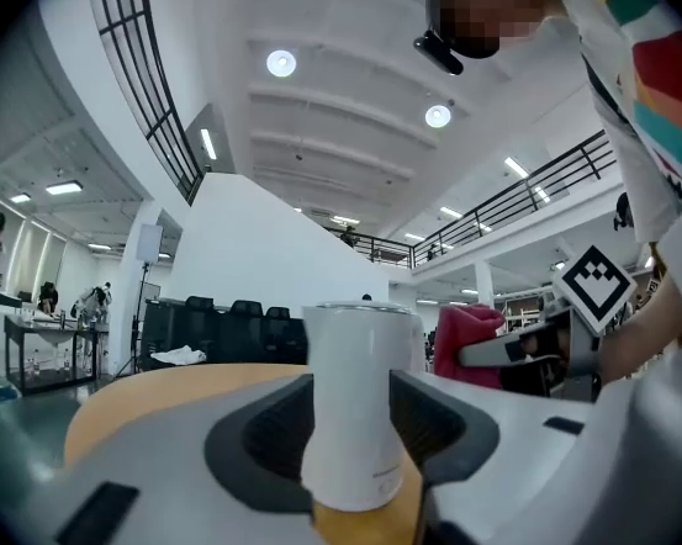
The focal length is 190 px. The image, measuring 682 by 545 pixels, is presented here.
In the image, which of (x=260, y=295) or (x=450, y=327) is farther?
(x=260, y=295)

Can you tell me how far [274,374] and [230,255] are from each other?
2905mm

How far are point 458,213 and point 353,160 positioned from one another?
464.3 centimetres

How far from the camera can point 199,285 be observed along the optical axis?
2.740 metres

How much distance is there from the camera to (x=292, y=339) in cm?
270.6

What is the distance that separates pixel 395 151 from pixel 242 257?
5.622 m

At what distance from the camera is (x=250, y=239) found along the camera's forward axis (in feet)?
10.498

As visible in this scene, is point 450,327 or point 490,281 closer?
point 450,327

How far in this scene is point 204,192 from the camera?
309.6 centimetres

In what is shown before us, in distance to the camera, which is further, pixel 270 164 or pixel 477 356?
pixel 270 164

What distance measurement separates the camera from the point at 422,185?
238.25 inches

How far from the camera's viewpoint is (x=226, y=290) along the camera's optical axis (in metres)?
2.875

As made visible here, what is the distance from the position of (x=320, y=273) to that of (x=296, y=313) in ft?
2.838

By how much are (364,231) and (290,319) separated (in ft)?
24.972

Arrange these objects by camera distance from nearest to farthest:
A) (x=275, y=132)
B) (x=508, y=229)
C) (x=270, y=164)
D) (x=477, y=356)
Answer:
(x=477, y=356) → (x=508, y=229) → (x=275, y=132) → (x=270, y=164)

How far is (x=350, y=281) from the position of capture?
11.968 feet

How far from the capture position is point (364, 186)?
7.008 m

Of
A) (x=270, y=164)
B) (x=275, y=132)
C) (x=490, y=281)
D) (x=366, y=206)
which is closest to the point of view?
(x=490, y=281)

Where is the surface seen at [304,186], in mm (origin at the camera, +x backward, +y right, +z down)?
(-7176, -1513, -3491)

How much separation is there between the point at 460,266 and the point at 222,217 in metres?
5.411

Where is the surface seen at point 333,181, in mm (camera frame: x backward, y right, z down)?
(-6797, -303, -3496)

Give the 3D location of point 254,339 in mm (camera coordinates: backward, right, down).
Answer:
(-1865, -949, 726)

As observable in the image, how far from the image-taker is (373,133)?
4.911 metres
